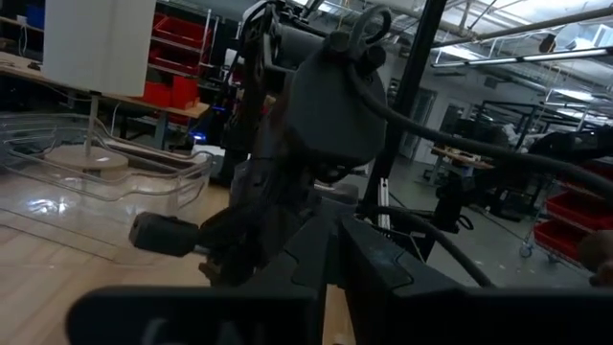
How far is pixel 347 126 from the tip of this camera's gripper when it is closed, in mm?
80

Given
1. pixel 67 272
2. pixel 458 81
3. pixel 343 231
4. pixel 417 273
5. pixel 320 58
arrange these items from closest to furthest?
pixel 417 273 → pixel 343 231 → pixel 320 58 → pixel 67 272 → pixel 458 81

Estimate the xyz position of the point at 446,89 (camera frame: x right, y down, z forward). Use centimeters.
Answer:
(231.9, -144.9, 519.4)

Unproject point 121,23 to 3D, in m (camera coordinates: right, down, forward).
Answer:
(-0.314, -0.255, 0.513)

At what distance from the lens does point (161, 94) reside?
197.3cm

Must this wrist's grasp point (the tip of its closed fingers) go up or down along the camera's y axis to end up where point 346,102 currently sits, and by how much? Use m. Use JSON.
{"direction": "up", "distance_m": 0.061}

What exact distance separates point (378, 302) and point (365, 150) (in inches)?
4.52

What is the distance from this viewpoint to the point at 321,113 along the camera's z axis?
17.2cm

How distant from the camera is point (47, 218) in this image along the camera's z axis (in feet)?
1.340

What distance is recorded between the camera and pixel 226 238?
209 millimetres

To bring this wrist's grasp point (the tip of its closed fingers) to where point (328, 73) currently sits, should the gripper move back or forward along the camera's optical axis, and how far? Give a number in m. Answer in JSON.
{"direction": "forward", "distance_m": 0.067}

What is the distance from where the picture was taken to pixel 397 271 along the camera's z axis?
0.066 metres

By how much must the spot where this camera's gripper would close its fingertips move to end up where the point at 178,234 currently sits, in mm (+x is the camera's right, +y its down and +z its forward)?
(-92, 18, 83)

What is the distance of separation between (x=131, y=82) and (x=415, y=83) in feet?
2.043

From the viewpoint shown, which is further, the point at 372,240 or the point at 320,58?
the point at 320,58

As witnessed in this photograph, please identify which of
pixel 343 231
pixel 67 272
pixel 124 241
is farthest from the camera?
pixel 124 241

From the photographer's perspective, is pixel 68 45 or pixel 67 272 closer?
pixel 67 272

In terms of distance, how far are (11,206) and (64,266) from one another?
0.511 feet

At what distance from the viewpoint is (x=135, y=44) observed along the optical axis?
1.821 ft

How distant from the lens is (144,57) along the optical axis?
58.4cm

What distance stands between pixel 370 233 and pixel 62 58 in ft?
2.059

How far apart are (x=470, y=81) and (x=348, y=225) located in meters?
5.878

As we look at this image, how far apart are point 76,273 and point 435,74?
5.738 m

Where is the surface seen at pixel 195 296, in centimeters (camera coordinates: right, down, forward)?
(-1.3, 1.4, 3.5)

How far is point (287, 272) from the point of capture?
0.064 m

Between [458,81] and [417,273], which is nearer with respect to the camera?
[417,273]

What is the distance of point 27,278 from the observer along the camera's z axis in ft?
1.011
